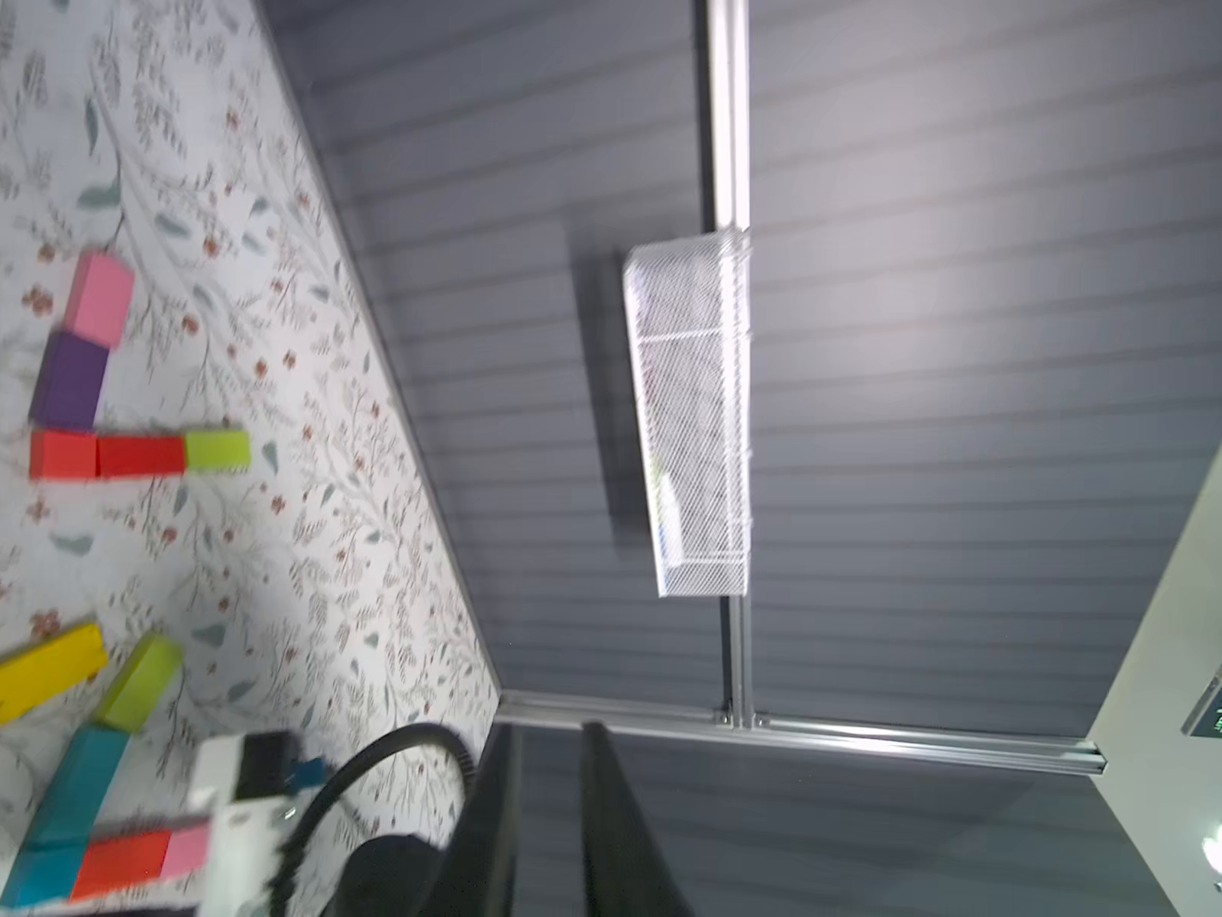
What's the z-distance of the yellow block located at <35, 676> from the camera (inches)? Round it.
~12 inches
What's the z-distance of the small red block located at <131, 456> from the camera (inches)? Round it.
~15 inches
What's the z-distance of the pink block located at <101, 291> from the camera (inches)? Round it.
~14 inches
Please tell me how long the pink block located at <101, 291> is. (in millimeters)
~61 millimeters
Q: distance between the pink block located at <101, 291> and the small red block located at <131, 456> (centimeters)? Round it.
~11 centimeters
